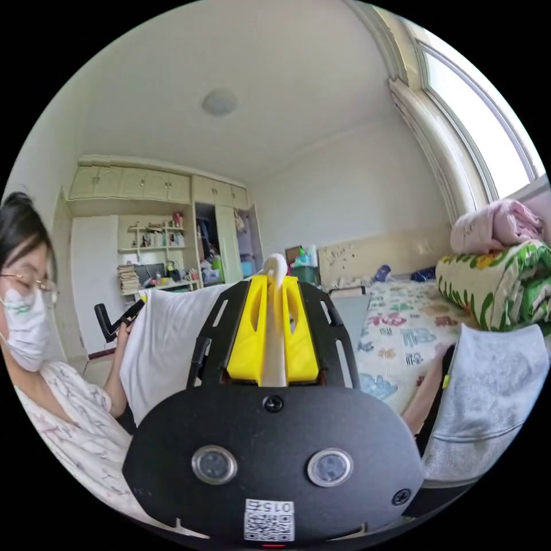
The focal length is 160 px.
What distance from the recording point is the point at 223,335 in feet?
0.240

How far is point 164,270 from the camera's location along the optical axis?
254.6 centimetres

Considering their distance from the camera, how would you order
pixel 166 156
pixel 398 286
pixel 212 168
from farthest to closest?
pixel 212 168 > pixel 166 156 > pixel 398 286

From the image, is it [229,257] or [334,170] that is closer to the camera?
[334,170]

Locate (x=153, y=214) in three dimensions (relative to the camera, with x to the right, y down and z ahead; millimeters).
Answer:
(-2398, -1277, 2507)

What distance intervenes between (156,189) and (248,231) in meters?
2.161

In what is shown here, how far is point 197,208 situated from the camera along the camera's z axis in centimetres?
286.3

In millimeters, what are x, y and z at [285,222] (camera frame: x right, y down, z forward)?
(185, -1123, 3076)

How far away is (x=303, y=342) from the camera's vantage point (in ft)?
0.234

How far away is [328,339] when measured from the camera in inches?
2.82

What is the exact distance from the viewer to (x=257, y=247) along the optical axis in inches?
140.41

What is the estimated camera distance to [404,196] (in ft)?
5.777

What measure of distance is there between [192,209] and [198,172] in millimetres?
845

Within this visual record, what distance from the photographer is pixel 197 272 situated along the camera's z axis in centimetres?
266.7

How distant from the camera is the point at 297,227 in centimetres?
293.2

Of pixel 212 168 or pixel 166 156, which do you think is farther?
pixel 212 168

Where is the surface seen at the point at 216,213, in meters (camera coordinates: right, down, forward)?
(-1.193, -1.322, 2.962)

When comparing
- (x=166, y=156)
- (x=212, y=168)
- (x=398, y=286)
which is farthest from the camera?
(x=212, y=168)

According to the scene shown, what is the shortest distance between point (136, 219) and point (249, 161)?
250.6cm

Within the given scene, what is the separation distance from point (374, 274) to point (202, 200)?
325.9 cm

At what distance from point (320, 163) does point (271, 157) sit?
1021mm

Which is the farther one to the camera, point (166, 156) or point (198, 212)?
point (198, 212)

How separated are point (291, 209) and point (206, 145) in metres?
1.975
